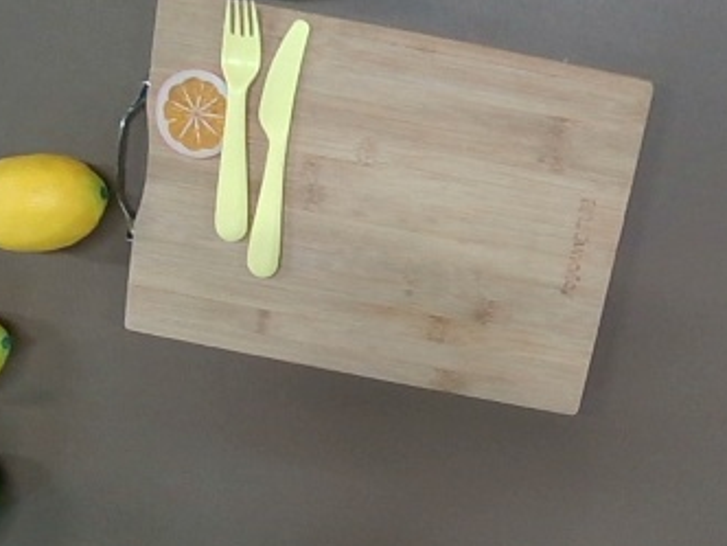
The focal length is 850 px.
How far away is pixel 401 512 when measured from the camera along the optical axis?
0.639m

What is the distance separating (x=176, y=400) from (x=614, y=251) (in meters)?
0.335

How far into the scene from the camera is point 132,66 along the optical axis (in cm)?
59.5

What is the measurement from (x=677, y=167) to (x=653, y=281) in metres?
0.081

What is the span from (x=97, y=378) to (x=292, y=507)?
0.173 m

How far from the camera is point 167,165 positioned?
0.592 m

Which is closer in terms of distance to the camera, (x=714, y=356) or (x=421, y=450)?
(x=714, y=356)

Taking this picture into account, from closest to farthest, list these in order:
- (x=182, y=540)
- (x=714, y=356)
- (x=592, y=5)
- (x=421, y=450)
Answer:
(x=592, y=5), (x=714, y=356), (x=421, y=450), (x=182, y=540)

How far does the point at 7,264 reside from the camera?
0.640 meters

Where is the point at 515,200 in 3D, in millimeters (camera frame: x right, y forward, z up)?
(103, 566, 49)

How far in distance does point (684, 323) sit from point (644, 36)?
200mm

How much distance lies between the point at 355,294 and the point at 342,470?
0.139 meters

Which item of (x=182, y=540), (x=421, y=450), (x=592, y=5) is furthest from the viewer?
(x=182, y=540)

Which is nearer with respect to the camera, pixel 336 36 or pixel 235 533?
pixel 336 36

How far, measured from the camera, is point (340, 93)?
1.858 feet

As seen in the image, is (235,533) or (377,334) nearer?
(377,334)

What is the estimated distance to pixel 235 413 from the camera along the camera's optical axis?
641mm

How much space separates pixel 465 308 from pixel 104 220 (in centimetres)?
26.2

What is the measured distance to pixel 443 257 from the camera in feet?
1.906

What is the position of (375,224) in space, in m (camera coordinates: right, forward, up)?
(0.010, 0.583, 0.033)

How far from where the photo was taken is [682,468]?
60.2 cm

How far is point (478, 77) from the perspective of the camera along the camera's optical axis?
552mm

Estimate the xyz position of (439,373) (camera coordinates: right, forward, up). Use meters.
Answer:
(0.055, 0.600, -0.071)
